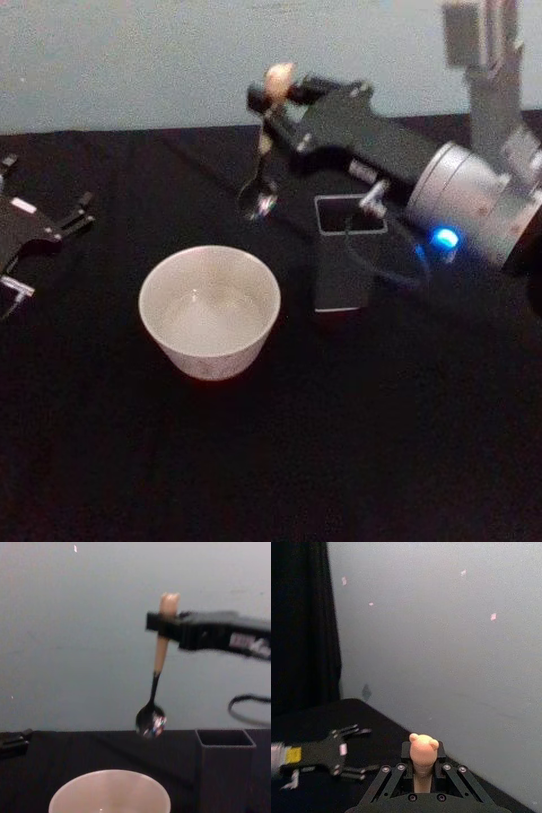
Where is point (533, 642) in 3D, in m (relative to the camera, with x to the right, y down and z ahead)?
(0.221, -0.061, 0.380)

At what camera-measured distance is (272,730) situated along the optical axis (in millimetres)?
674

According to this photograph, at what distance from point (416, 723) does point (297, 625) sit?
0.610 meters

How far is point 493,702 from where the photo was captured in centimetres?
46.1

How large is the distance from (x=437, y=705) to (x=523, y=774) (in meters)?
0.246

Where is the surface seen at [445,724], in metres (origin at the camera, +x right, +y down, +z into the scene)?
(0.101, 0.123, 0.578)

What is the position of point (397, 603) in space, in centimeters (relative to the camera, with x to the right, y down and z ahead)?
(-2.6, -21.0, 62.8)

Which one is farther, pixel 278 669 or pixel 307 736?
pixel 278 669

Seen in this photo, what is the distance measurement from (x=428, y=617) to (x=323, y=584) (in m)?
0.539

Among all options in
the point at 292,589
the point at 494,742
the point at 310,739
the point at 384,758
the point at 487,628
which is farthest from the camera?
the point at 292,589

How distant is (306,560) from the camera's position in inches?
33.19

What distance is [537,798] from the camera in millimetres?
425

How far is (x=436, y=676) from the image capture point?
572 millimetres

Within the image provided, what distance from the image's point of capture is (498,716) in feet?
1.502

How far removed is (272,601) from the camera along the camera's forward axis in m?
0.812

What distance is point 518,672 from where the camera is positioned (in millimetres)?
409

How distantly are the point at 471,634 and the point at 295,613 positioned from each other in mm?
708

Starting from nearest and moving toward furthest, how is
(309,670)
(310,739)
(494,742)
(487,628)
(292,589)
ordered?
(487,628) < (494,742) < (310,739) < (292,589) < (309,670)

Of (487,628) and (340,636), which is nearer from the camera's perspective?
(487,628)

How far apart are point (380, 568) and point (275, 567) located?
0.417 m

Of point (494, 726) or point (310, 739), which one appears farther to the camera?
point (310, 739)

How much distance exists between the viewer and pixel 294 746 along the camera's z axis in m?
0.369

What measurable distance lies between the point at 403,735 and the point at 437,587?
421mm
